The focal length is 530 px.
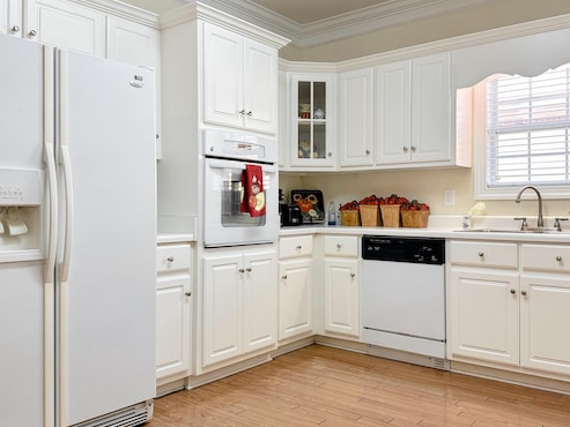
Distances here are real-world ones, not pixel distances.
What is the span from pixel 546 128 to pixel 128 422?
10.4 ft

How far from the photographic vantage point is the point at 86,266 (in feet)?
7.66

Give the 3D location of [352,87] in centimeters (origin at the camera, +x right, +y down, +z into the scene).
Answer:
(53, -100, 418)

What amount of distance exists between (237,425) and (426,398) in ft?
3.46

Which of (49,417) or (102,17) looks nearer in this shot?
(49,417)

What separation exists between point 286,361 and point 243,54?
6.80 ft

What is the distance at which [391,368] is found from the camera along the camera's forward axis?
11.4ft

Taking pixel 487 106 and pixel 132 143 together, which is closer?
pixel 132 143

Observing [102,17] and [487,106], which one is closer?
[102,17]

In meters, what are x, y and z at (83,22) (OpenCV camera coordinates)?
(-1.11, -1.06, 2.93)

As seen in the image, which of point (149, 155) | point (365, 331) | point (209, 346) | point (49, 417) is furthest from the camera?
point (365, 331)

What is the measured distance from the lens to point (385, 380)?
10.6ft

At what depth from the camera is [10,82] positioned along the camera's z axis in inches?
83.1

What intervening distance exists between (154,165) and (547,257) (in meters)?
2.21

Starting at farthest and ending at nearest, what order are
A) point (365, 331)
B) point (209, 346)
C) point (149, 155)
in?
point (365, 331)
point (209, 346)
point (149, 155)

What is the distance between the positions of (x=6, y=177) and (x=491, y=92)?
126 inches

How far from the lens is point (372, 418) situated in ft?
8.70

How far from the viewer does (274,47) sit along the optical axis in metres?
3.73

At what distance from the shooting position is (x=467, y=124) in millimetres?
3817

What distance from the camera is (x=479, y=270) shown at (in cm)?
324

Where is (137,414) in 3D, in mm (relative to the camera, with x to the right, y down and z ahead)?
(-712, 971, 2580)

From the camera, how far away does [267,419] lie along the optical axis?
104 inches

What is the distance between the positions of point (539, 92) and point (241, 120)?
206 cm
